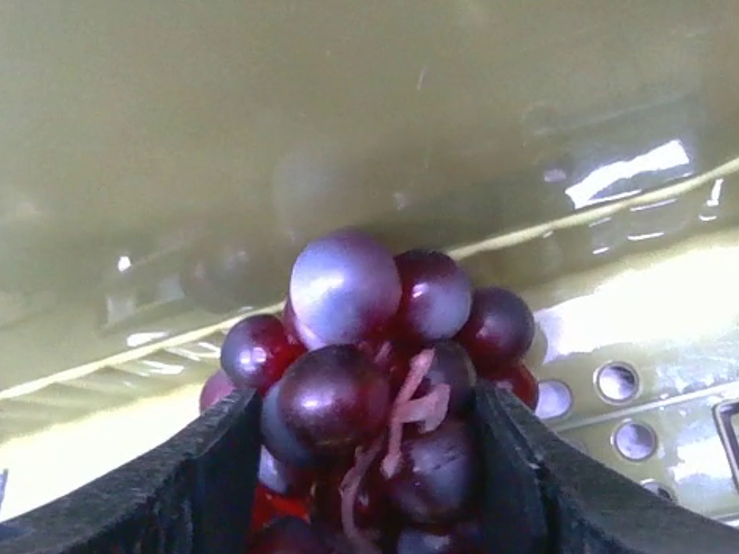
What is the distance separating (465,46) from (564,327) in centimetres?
10.6

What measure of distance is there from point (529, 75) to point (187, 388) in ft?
0.49

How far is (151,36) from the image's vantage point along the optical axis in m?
0.08

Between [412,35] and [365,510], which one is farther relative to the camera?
[365,510]

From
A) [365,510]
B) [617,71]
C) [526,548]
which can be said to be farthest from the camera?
[365,510]

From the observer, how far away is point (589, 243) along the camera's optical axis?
6.14 inches

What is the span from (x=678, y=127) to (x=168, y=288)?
0.10m

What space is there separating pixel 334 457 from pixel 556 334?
0.278ft

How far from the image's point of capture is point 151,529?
76 millimetres

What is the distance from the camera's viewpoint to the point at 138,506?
0.263ft

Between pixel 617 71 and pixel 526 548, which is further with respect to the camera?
pixel 617 71

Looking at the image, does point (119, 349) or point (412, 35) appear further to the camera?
point (119, 349)

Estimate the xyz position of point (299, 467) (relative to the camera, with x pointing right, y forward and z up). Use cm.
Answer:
(-1.2, 11.9, -3.4)

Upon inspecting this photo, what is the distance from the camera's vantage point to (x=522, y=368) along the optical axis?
0.464 feet

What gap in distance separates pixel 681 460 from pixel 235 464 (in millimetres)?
117

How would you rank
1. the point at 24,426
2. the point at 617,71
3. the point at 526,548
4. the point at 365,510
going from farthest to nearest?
1. the point at 24,426
2. the point at 365,510
3. the point at 617,71
4. the point at 526,548

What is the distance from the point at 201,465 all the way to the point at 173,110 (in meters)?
0.05

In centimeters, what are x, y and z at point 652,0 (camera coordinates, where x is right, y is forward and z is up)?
(3.6, 8.7, 3.5)

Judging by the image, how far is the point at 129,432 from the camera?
21.3cm

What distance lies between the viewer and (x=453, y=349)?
125 millimetres

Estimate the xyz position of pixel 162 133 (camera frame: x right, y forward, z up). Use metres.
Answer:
(-0.028, 0.094, 0.019)

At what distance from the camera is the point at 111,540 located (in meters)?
0.07

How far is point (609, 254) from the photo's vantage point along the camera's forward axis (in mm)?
165
